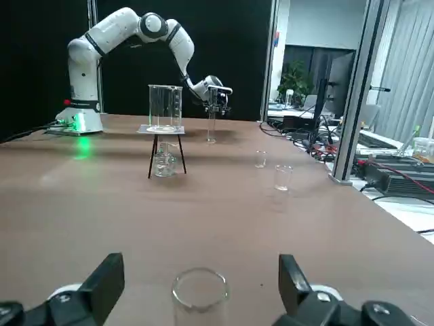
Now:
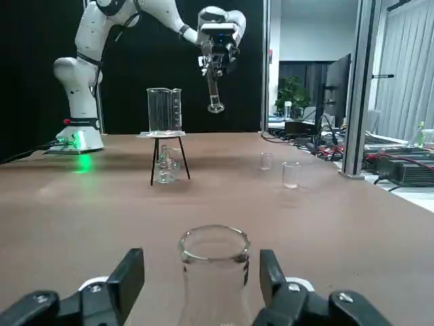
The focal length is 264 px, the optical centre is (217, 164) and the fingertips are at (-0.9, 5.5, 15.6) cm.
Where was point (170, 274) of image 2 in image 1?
[158, 276]
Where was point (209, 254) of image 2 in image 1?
[193, 301]
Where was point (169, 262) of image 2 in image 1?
[159, 264]
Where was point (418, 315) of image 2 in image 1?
out of view
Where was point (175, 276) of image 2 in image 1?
[163, 278]
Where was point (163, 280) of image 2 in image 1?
[150, 281]
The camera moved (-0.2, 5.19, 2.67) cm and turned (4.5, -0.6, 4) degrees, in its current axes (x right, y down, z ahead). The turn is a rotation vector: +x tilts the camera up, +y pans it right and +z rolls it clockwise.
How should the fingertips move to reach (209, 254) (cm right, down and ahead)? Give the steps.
In image 1: (193, 301)
Lens distortion: small
Without the rotation = (193, 301) rotated by (-4.5, 0.6, -4) degrees = (206, 330)
Parallax in y = 330 - 254 = 76 px
Pixels from centre = 330 - 164 = 166 px
Depth = (focal length * move down - pixels from centre * move ahead) / parallax = (264 * 5.19 - 166 * 2.67) / 76 = (1370.16 - 443.22) / 76 = 926.94 / 76 = 12.2 cm
Right of the camera = (x - centre x) * depth / focal length = (209 - 217) * 12.2 / 264 = -0.4 cm
Down from the camera = (y - centre y) * depth / focal length = (254 - 164) * 12.2 / 264 = 4.2 cm
Offset = (right, down, depth) - fingertips = (-0.4, 4.2, 12.2) - (-0.9, 5.5, 15.6) = (0.5, -1.3, -3.4) cm
Between the fingers? maybe
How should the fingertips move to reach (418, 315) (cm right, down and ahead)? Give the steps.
In image 1: out of view, so can't triangulate
Depth by eye: about 26.5 cm
Right of the camera: about 20.3 cm
Down from the camera: about 15.3 cm
Offset = (right, down, depth) - fingertips = (20.3, 15.3, 26.5) - (-0.9, 5.5, 15.6) = (21.2, 9.8, 10.9) cm
Between the fingers? no
